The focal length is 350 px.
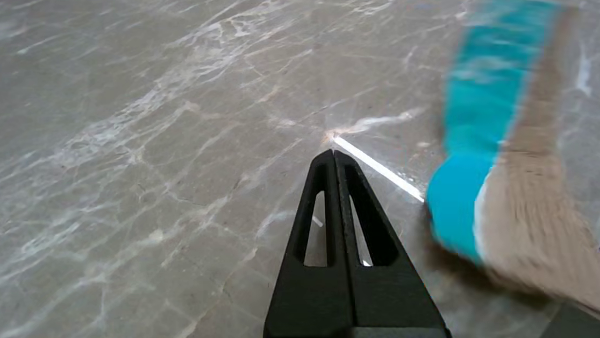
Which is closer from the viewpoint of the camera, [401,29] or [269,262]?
[269,262]

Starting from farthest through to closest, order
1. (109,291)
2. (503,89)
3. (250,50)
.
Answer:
(250,50) > (503,89) > (109,291)

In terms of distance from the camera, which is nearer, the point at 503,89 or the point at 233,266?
the point at 233,266

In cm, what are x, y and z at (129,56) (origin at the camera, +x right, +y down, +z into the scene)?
(-10.7, -7.1, 22.1)

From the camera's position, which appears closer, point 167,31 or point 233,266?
point 233,266

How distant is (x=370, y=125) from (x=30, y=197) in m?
0.15

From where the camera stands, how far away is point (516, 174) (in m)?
0.13

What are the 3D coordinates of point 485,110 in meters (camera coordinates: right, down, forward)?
(0.082, -0.026, 0.153)

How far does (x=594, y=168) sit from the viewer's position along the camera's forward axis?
0.13m

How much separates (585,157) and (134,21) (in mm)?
280

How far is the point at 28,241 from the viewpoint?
137mm

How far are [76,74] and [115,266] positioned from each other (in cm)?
14.4

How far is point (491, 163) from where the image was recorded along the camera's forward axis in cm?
13.5

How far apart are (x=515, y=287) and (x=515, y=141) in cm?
6.6

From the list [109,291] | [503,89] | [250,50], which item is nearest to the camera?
[109,291]

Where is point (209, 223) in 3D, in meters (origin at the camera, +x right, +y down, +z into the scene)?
(-0.035, 0.021, 0.135)

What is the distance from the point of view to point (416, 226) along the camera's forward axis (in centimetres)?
12.5

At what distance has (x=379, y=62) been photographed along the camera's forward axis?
0.630 feet

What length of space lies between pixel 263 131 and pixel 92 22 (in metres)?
0.19

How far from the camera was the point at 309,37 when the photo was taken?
0.706 feet

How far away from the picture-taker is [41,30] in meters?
0.26

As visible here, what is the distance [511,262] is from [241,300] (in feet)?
0.28

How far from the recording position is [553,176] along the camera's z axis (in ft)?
0.43
